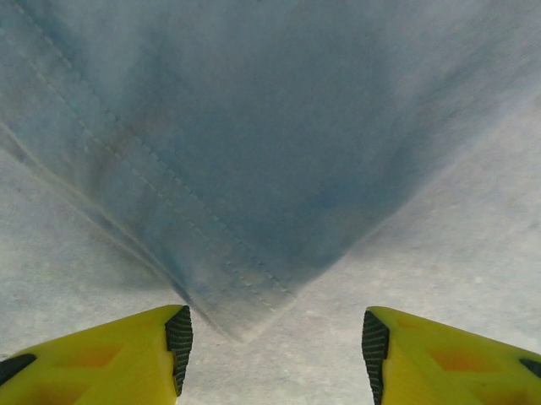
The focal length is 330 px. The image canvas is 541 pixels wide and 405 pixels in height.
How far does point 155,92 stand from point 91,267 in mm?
57

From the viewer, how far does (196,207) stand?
101 millimetres

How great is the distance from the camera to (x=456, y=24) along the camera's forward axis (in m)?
0.102

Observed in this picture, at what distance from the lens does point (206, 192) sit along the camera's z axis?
0.101 metres

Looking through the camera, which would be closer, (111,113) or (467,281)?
(111,113)

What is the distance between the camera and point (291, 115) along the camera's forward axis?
0.327 feet

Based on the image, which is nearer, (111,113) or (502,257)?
(111,113)

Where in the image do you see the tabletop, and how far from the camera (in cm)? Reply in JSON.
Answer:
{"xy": [447, 253], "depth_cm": 11.6}

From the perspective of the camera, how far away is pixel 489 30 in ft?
0.341

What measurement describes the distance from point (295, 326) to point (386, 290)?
0.034 meters

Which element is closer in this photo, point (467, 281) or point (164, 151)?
point (164, 151)

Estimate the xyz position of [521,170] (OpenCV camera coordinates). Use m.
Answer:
(0.088, -0.011, 0.114)

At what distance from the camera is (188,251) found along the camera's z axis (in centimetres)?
10.2

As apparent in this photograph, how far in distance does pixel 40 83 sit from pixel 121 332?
7.1 cm

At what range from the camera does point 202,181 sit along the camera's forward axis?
0.100 m

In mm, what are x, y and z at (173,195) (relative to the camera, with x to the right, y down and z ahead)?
(-29, -2, 99)

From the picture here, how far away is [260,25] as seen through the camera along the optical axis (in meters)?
0.094

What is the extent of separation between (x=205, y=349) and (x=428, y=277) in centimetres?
8.2
